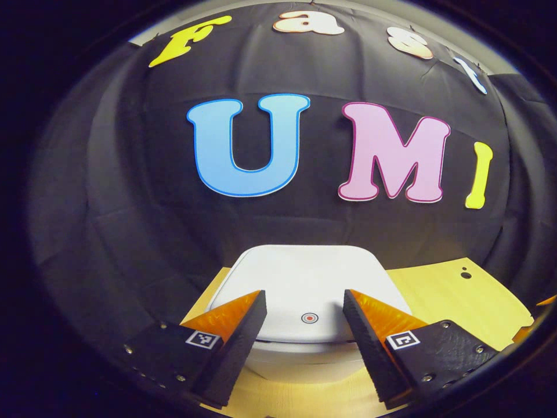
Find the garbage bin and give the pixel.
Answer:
[304, 354]

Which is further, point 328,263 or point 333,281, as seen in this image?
point 328,263

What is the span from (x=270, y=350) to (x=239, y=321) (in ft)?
0.21

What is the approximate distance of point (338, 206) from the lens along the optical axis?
1.641ft

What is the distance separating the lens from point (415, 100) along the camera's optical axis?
343mm

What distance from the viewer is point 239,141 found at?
45.6 centimetres

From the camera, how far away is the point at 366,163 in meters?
0.44

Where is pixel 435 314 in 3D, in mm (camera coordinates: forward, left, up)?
(306, -444, -355)

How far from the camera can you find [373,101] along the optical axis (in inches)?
14.83

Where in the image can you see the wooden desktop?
(455, 296)

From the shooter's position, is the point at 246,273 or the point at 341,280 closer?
the point at 341,280

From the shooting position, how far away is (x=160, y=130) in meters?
0.46

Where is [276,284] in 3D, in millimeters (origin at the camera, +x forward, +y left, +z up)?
(204, 5, -101)

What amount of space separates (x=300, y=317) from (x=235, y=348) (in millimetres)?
94

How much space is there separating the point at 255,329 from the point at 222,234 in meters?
0.50

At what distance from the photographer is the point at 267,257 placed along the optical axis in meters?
0.27

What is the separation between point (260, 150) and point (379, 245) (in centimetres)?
49.3

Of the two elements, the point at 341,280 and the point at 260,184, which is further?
the point at 260,184

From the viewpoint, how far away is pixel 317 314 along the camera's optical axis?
5.78 inches
